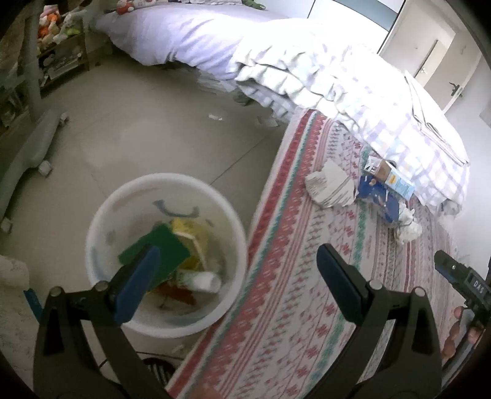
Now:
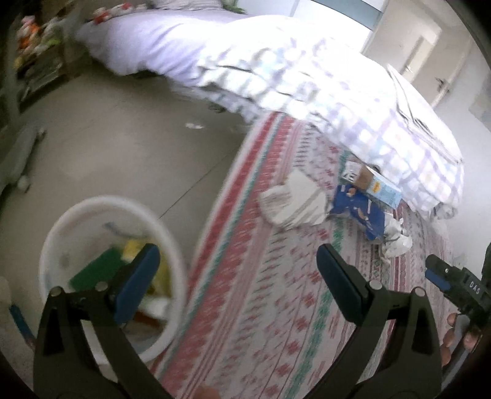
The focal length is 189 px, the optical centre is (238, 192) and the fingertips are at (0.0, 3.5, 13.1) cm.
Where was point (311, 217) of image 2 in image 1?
[343, 199]
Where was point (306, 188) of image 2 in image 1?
[338, 176]
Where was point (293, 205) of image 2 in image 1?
[329, 188]
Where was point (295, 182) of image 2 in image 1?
[329, 170]
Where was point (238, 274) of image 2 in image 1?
[290, 241]
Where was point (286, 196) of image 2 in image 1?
[323, 180]
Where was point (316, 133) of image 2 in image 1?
[343, 130]
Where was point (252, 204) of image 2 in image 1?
[297, 185]
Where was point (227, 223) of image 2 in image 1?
[280, 200]
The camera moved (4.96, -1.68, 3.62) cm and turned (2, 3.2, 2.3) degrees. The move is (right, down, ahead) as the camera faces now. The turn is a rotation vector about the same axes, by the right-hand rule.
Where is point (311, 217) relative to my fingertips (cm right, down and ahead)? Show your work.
Match in image 1: (343, 199)
Lens distortion: too large to triangulate
Estimated depth ≈ 20.5 cm
Right of the camera ≈ 8.4 cm
Down from the camera ≈ 2.8 cm
From the fingertips = (right, down, depth) - fingertips = (8.4, 2.8, 20.5) - (0.0, 3.5, 13.1) = (8.4, -0.7, 7.4) cm
Between the fingers? no
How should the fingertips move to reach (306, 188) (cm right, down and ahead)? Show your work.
Match in image 1: (338, 176)
Lens distortion: too large to triangulate
Estimated depth ≈ 22.6 cm
Right of the camera ≈ 8.6 cm
Down from the camera ≈ -0.5 cm
From the fingertips = (right, down, depth) - fingertips = (8.6, -0.5, 22.6) - (0.0, 3.5, 13.1) = (8.6, -4.0, 9.5) cm
Between the fingers? no
